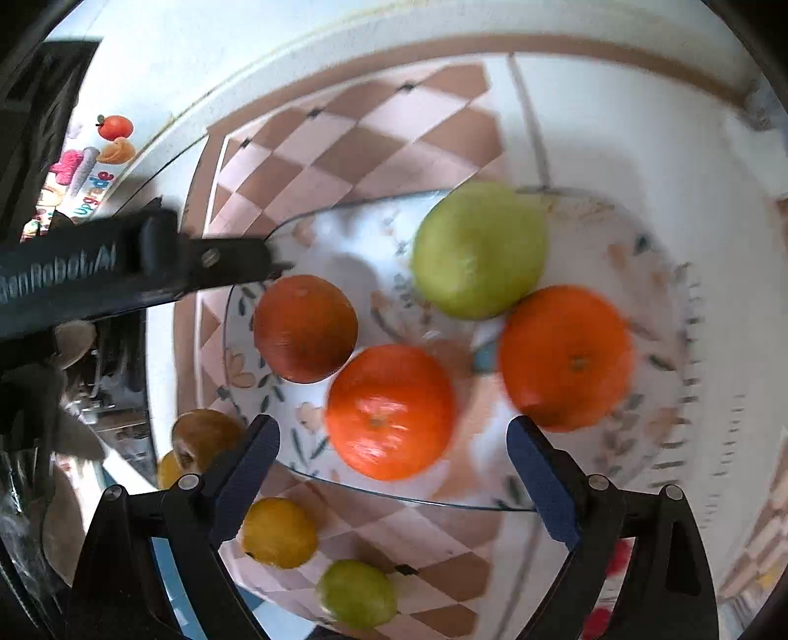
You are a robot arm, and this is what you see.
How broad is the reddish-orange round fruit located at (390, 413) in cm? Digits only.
6.2
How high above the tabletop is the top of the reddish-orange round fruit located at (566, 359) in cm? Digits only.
5.8
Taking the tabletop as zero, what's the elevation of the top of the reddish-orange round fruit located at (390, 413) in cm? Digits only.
5.9
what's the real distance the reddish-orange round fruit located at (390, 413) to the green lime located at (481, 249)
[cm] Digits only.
7.2
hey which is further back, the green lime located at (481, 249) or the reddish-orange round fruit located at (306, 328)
reddish-orange round fruit
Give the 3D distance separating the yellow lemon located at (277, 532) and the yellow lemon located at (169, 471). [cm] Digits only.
12.2
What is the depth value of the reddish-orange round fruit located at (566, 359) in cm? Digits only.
9.7
